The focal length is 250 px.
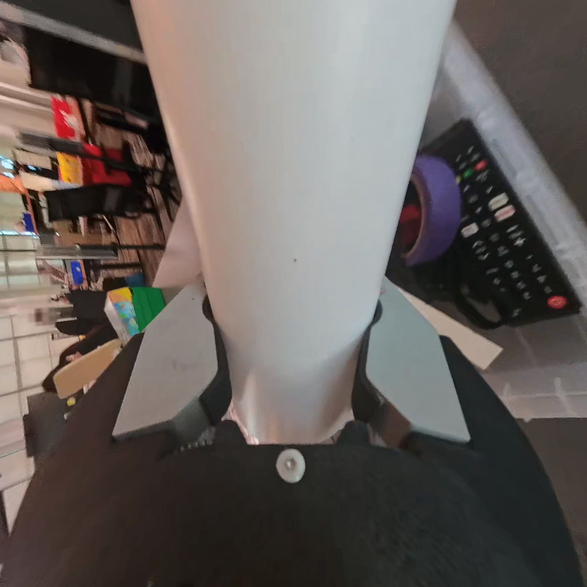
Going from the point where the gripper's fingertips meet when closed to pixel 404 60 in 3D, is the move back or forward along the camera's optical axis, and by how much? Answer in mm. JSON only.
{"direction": "back", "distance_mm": 107}

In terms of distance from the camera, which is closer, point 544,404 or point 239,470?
point 239,470

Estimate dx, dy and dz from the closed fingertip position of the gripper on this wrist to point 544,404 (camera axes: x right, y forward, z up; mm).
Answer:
(181, 25, -94)

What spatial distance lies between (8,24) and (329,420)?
2.47 m

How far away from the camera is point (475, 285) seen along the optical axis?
0.21 m

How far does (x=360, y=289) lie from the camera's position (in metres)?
0.07

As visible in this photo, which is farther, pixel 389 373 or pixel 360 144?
pixel 389 373

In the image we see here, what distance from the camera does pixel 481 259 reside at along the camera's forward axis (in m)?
0.20

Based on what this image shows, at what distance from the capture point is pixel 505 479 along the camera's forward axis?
0.05 meters

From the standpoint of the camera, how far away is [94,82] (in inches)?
57.22

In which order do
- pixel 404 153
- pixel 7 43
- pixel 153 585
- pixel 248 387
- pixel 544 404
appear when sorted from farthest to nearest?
pixel 7 43 → pixel 544 404 → pixel 248 387 → pixel 404 153 → pixel 153 585

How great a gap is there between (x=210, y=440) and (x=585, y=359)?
0.889ft

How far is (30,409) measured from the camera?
4.75 metres

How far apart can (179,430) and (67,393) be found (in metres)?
1.31

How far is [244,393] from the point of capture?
0.10m

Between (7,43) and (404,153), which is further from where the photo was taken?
(7,43)

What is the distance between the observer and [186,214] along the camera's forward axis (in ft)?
2.24

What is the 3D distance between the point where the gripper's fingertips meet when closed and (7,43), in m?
5.48

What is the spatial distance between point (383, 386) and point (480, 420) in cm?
2.4

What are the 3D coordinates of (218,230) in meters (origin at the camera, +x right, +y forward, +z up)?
(-0.019, 0.063, 0.016)

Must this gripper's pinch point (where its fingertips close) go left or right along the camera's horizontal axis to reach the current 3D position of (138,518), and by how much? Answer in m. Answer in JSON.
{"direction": "left", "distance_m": 0.027}

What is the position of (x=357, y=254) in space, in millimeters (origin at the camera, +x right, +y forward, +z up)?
(17, 66, 11)

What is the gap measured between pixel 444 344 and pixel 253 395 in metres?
0.07

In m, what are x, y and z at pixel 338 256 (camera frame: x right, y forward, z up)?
(0.012, 0.064, 0.010)

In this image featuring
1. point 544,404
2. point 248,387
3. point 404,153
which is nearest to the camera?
point 404,153

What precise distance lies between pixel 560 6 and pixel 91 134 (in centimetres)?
265.5

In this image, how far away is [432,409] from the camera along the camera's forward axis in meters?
0.06
